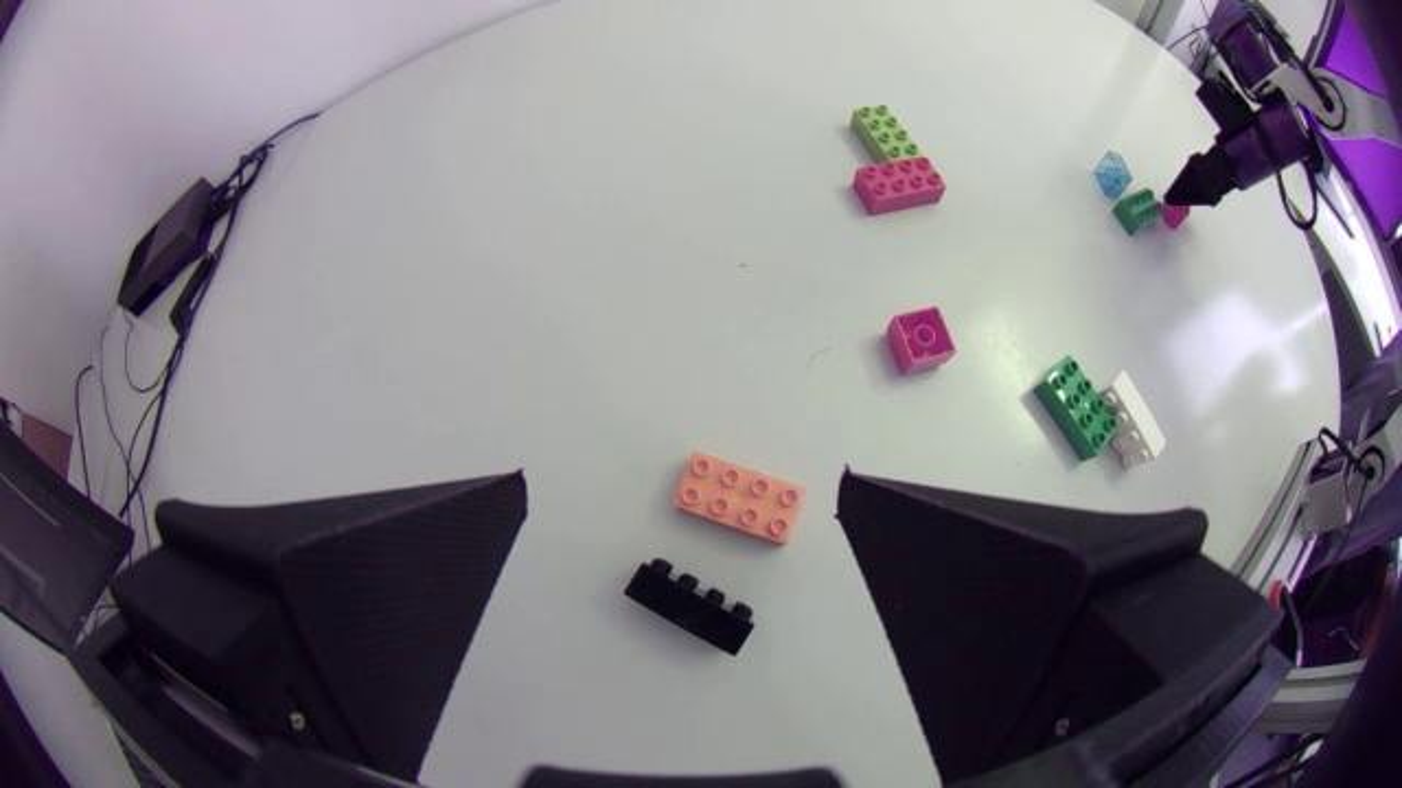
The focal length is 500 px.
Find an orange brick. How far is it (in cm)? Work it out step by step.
Position in the image: (728, 493)
Edges: (682, 478), (796, 517)
Size in pixels = √((796 - 682)² + (517 - 478)²) = 120 px
True size ≈ 6.2 cm
Distance = focal length × true size / size in pixels = 500 × 6.2 / 120 = 25.8 cm
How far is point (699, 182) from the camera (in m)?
0.352
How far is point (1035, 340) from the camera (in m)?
0.277
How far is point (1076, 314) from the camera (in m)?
0.280
